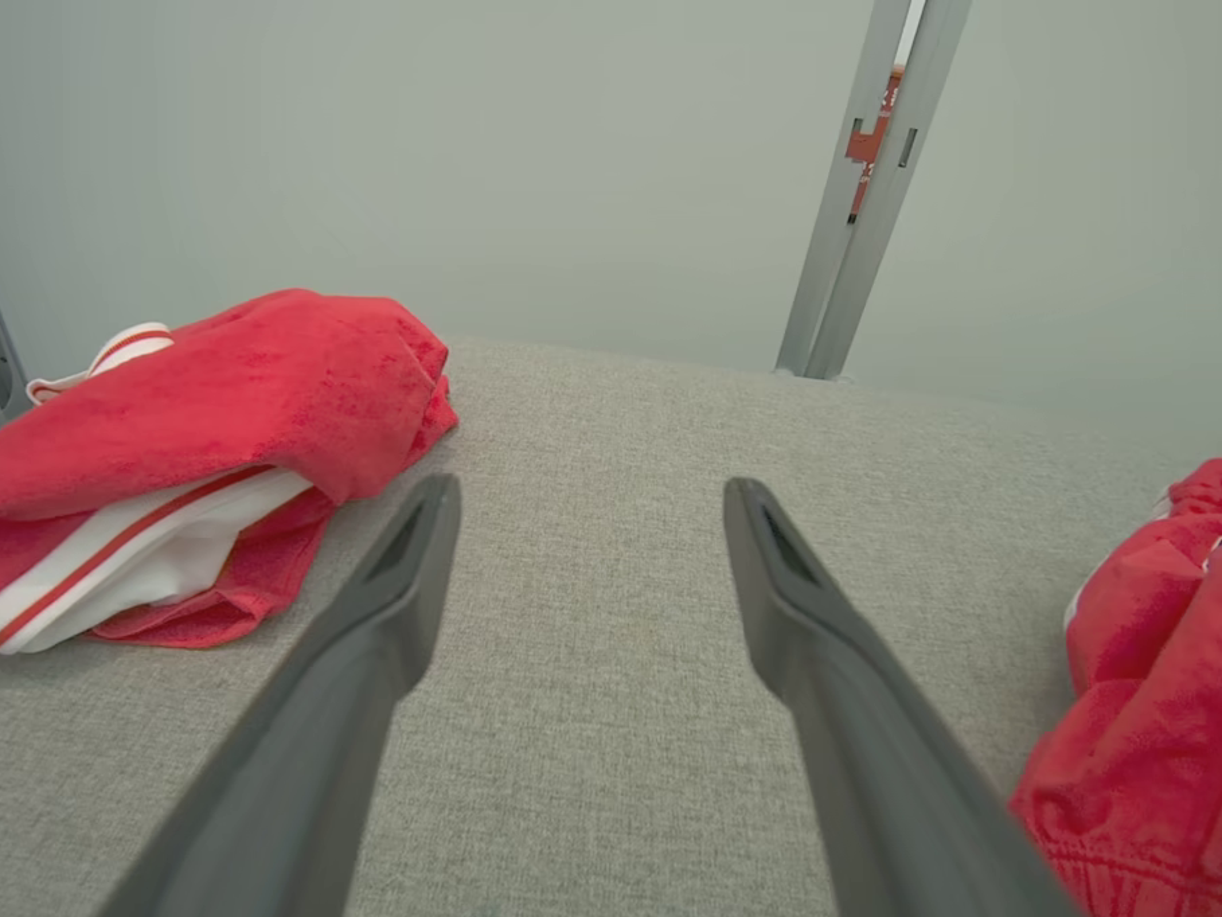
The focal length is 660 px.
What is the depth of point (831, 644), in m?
0.073
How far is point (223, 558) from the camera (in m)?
0.231
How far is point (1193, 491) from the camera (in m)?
0.245
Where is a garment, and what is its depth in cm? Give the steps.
Position in the image: (137, 506)
Endpoints: (13, 651), (341, 297)
Size in the image = √((341 − 13)² + (651 − 297)²) = 483 px
Physical size ≈ 15.9 cm
Distance = focal length × physical size / size in the image = 660 × 15.9 / 483 = 21.7 cm
